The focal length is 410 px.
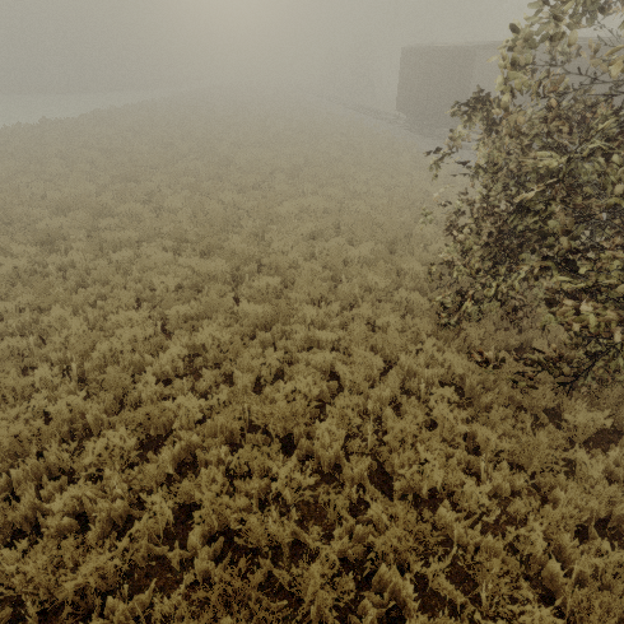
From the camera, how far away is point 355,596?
4381 mm

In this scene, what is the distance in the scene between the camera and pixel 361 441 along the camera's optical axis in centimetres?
600

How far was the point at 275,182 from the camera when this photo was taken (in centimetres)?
1636

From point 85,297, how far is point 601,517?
938 centimetres

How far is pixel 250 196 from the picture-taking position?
14463 mm

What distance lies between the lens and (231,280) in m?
9.69

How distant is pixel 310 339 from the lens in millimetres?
7764

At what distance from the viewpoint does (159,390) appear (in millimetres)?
6629

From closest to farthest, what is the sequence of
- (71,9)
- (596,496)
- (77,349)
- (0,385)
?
(596,496) → (0,385) → (77,349) → (71,9)

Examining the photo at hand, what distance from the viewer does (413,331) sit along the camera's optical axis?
8.02 metres

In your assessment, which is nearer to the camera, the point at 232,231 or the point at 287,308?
the point at 287,308

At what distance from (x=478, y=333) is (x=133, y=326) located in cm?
635

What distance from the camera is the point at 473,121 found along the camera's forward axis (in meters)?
6.63

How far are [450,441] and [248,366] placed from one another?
11.1ft

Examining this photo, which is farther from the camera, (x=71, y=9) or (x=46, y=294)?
(x=71, y=9)

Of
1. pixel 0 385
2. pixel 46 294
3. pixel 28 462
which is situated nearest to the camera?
pixel 28 462

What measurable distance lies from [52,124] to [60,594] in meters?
29.6

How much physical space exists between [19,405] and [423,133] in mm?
25198

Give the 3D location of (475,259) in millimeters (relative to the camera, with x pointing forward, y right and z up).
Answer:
(6207, 2573, 839)

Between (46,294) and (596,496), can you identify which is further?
(46,294)

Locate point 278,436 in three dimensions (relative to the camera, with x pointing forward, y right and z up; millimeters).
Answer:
(6097, -472, -1783)

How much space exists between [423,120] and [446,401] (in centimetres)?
2250

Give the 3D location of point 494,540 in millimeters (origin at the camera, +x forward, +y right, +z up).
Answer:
(4513, 2002, -2474)
